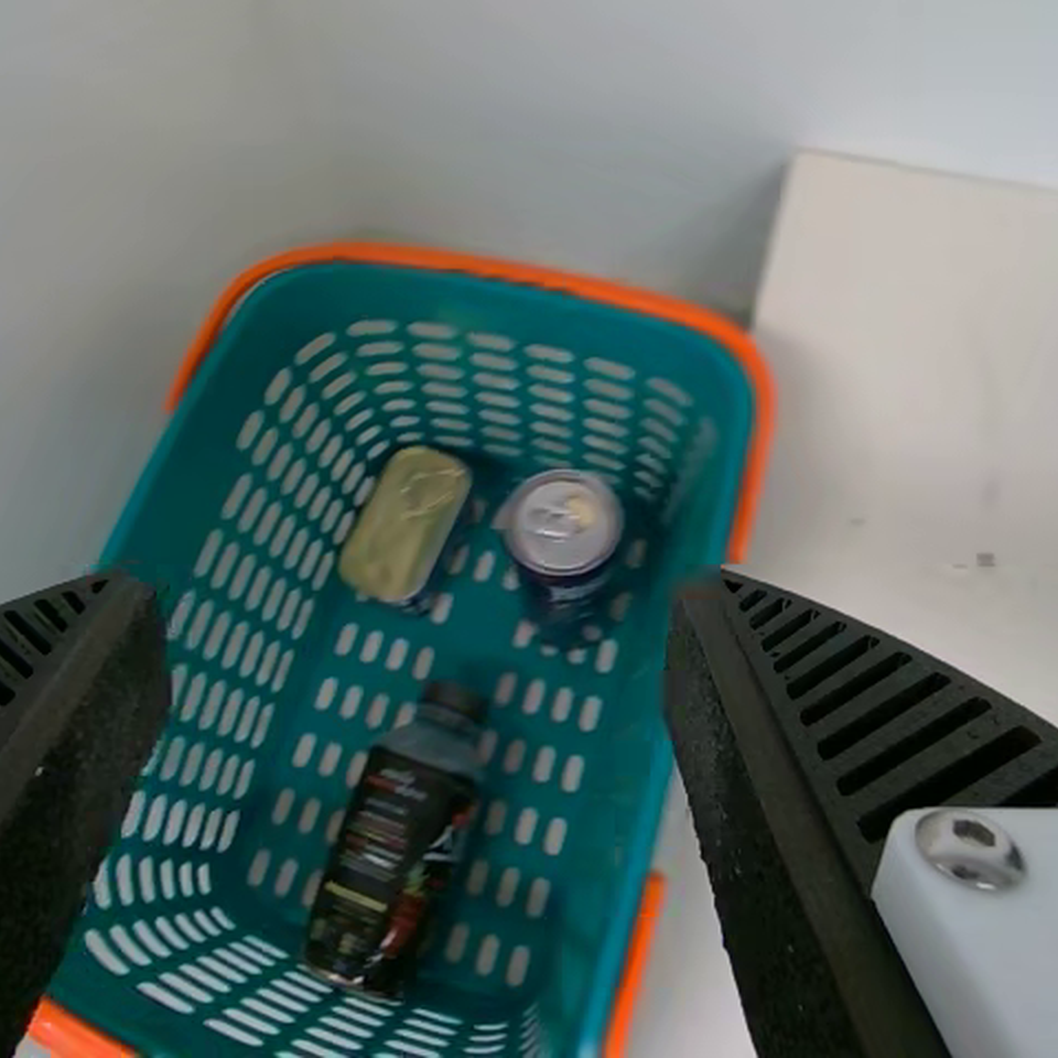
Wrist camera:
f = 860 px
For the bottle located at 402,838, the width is 2.4 inches.
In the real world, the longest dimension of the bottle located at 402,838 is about 6.3 inches.
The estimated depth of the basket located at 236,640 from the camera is 18.8 inches.
